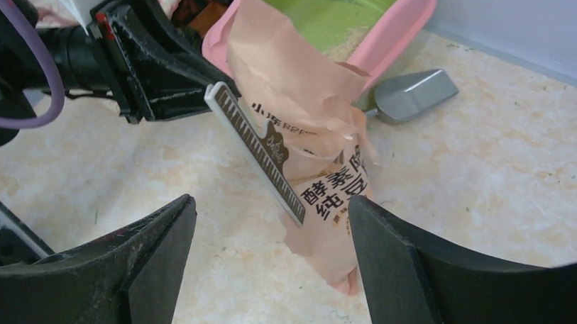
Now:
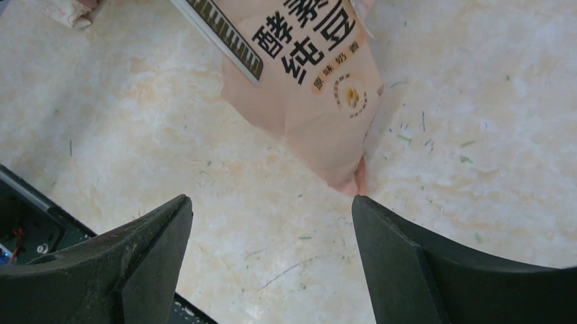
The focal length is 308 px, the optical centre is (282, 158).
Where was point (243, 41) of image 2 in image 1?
[294, 196]
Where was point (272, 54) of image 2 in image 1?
[311, 203]
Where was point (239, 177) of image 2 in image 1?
[249, 265]
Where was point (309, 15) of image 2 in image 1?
[340, 182]
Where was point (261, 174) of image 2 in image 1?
[269, 264]
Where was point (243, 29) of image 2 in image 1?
[296, 189]
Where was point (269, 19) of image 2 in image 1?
[314, 184]
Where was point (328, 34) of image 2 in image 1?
[349, 192]
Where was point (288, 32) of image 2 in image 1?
[324, 191]
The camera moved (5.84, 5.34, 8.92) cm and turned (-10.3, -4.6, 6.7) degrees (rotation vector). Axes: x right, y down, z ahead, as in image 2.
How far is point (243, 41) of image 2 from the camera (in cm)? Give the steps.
In image 1: (294, 196)
Lens distortion: small
With the camera's turn undone = (294, 196) rotated by (10.3, 4.6, -6.7) degrees = (320, 137)
Shift in y = 137 - 41 = 96 px
Pixels from centre = 137 - 158 = -21 px
Depth = (focal length × move down - pixels from centre × move ahead) / shift = (308 × 5.34 - (-21) × 8.92) / 96 = (1644.72 - (-187.32)) / 96 = 1832.04 / 96 = 19.1 cm
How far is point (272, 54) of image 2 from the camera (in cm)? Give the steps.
In image 1: (311, 203)
Lens distortion: small
With the camera's turn undone = (311, 203) rotated by (10.3, 4.6, -6.7) degrees = (338, 142)
Shift in y = 142 - 54 = 88 px
Pixels from centre = 142 - 158 = -16 px
Depth = (focal length × move down - pixels from centre × move ahead) / shift = (308 × 5.34 - (-16) × 8.92) / 88 = (1644.72 - (-142.72)) / 88 = 1787.44 / 88 = 20.3 cm
